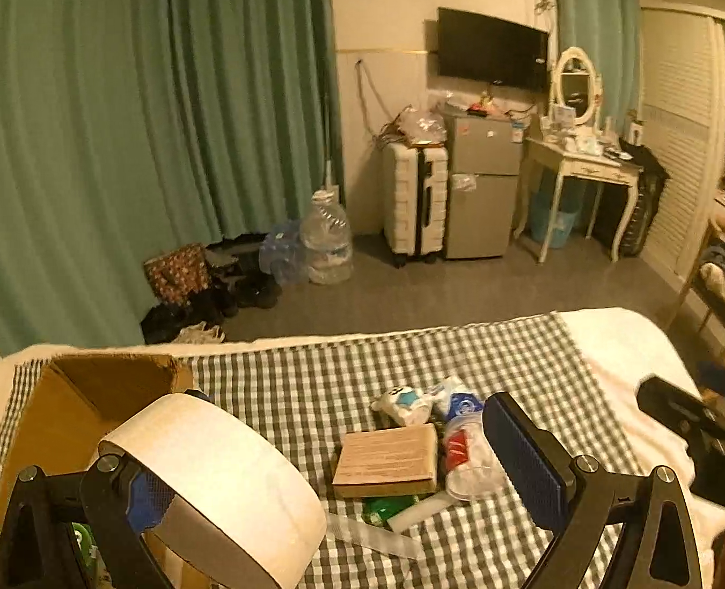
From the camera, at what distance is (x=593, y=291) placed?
1532mm

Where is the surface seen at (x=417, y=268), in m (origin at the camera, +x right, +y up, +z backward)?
(0.290, 0.136, -1.719)

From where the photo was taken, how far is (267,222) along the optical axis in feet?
6.519

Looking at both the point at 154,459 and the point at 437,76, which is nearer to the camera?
the point at 154,459

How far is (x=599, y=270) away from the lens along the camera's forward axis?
1.682 metres

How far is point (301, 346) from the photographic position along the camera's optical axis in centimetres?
46.7

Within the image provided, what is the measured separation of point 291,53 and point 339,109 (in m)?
0.430

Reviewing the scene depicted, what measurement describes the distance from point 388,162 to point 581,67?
56.83 inches

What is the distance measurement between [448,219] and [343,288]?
24.87 inches

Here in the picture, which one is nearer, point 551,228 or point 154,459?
point 154,459

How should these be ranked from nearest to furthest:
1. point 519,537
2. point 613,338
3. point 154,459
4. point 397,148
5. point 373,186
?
point 154,459 < point 519,537 < point 613,338 < point 397,148 < point 373,186

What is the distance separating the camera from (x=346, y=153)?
5.722ft

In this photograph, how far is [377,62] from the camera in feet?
4.722

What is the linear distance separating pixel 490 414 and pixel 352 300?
1423 mm

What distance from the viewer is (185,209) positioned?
1658 mm

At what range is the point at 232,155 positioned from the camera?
5.610 feet

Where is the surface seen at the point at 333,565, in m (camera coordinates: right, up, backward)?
(-0.025, -0.272, -0.248)

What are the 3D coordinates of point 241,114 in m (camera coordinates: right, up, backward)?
(-0.661, 1.013, -1.564)

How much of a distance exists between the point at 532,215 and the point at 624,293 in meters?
0.770

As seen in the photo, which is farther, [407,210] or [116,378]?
[407,210]

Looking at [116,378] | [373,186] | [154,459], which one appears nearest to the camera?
[154,459]

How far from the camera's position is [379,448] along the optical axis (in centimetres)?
31.6

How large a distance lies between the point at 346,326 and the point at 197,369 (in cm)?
96.6
